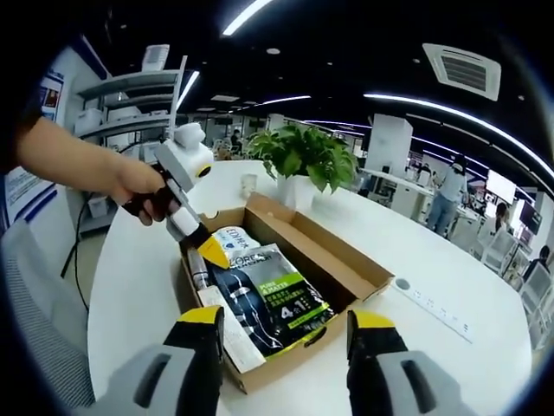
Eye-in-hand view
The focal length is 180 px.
Q: please estimate depth for point (418, 334)
Answer in millimeters.
A: About 212 mm.
Q: please estimate depth for point (440, 198)
Answer in millimeters.
A: About 1804 mm.
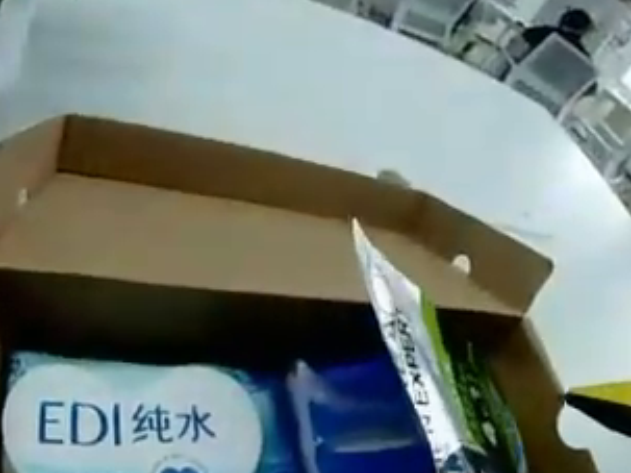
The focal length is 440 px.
Q: please estimate depth for point (438, 38)
Answer in millimeters.
A: About 2649 mm.
Q: please estimate depth for point (192, 451)
Answer in millimeters.
A: About 151 mm.
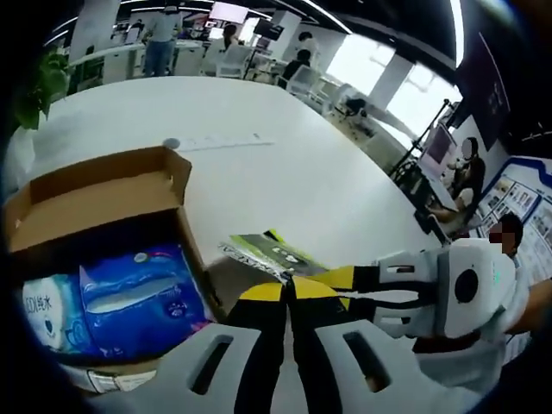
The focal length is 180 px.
Q: please estimate depth for point (411, 107)
Answer in millimeters.
A: About 3266 mm.
Q: please estimate depth for point (218, 110)
Answer in millimeters.
A: About 463 mm.
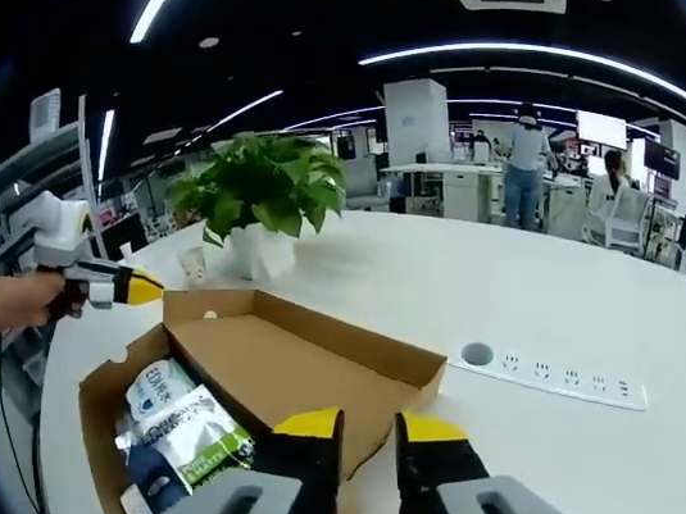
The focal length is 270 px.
Q: please estimate depth for point (254, 409)
Answer in millimeters.
A: About 159 mm.
Q: please estimate depth for point (580, 333)
Answer in millimeters.
A: About 265 mm.
